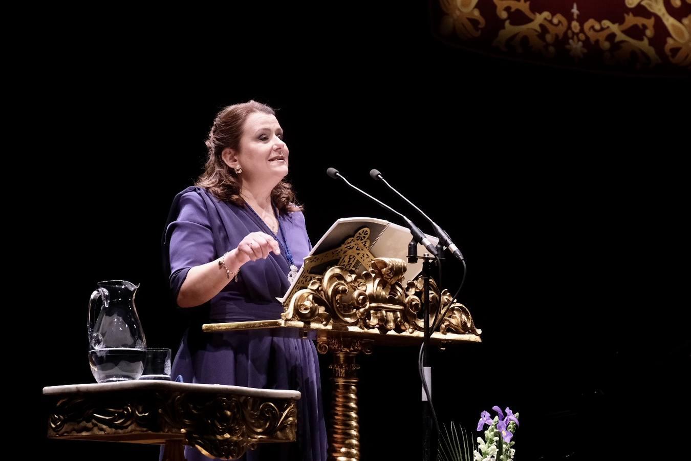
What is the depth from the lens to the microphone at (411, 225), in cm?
1071.4
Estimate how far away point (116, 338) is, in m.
10.361
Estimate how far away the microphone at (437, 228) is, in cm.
1071.2
